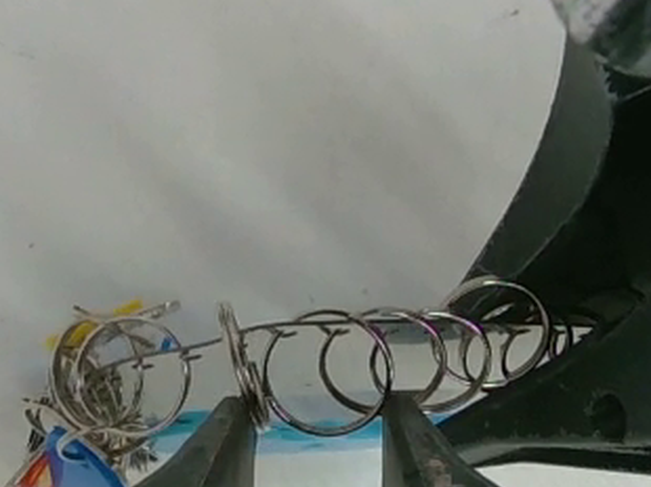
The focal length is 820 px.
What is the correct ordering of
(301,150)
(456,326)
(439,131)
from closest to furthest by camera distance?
(456,326)
(301,150)
(439,131)

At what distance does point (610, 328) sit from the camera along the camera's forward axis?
122 millimetres

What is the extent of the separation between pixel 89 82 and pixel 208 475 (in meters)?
0.210

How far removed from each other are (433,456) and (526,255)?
0.049 m

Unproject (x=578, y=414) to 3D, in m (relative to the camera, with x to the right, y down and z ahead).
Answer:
(0.042, 0.028, 0.133)

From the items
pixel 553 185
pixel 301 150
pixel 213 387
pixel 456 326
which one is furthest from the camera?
pixel 301 150

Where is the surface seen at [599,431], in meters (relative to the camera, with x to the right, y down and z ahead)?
(0.044, 0.030, 0.129)

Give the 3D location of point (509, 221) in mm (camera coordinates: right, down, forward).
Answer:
(34, -4, 152)

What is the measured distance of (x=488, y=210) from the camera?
0.317 m

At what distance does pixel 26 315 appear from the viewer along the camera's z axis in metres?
0.254

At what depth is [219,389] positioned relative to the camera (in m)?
0.265

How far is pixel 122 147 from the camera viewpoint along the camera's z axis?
280 mm

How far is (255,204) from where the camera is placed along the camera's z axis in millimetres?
288

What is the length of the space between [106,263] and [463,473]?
0.187 meters

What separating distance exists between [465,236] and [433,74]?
6.7cm

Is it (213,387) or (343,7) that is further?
(343,7)

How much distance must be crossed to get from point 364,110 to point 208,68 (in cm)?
6.0

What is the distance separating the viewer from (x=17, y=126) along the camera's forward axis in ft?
0.890

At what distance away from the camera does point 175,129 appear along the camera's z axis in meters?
0.288

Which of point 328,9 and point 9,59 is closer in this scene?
point 9,59

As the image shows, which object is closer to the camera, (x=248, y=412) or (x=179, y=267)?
(x=248, y=412)

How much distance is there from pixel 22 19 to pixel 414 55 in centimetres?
14.5

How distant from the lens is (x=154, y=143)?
28.4cm
